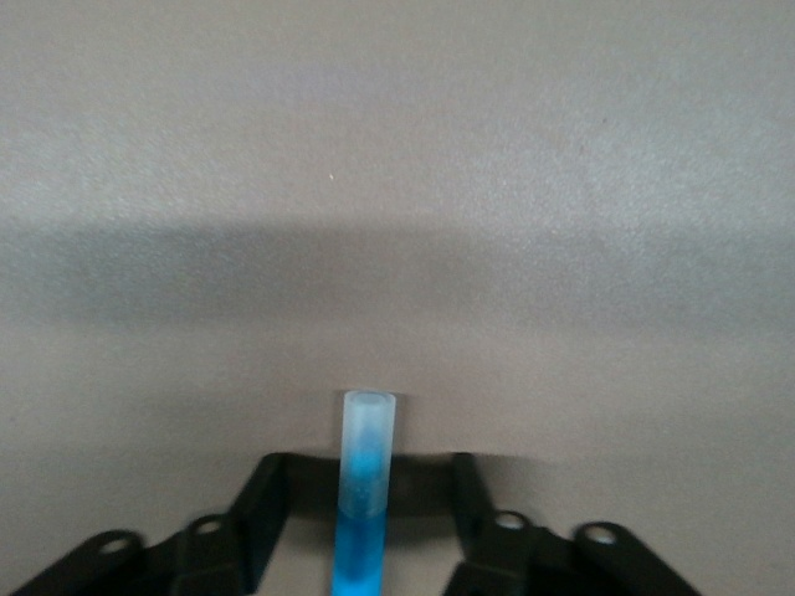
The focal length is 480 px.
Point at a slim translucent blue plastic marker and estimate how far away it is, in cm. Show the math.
Pixel: (365, 491)
Opposite edges: (338, 492), (387, 495)
Span in pixels = sqrt((387 - 338)**2 + (495 - 492)**2) = 49 px
Physical span ~ 1.5 cm
Depth = focal length * physical span / span in pixels = 480 * 1.5 / 49 = 14.7 cm
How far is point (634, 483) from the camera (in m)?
0.149
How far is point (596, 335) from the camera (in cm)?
14.3
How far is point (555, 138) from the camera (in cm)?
13.6
